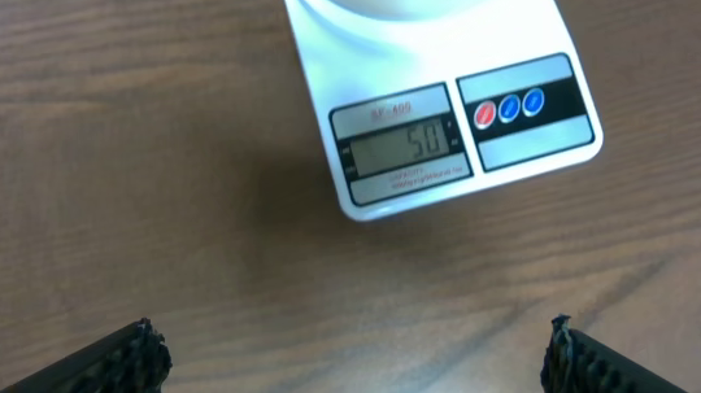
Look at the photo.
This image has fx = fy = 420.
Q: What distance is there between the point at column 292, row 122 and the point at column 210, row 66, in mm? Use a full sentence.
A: A string stretched from the point at column 292, row 122 to the point at column 210, row 66 would measure 63 mm.
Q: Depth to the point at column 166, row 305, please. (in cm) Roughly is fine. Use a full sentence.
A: The point at column 166, row 305 is at a depth of 22 cm.
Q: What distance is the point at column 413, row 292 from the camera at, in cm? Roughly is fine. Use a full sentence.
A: The camera is separated from the point at column 413, row 292 by 22 cm.
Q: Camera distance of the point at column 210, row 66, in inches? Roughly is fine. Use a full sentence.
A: Along the camera's viewing axis, the point at column 210, row 66 is 10 in out.
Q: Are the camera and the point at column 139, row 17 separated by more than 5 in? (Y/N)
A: Y
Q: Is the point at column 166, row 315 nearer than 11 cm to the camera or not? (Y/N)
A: N
